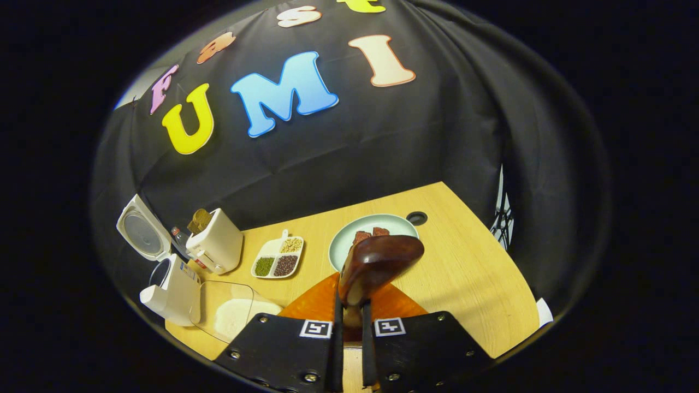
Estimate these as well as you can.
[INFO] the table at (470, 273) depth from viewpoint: 0.244 m
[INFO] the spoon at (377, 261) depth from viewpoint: 0.065 m
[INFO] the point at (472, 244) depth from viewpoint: 0.294 m
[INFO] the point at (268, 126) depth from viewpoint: 0.529 m
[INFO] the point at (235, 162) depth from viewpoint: 0.575 m
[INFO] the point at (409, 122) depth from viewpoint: 0.513 m
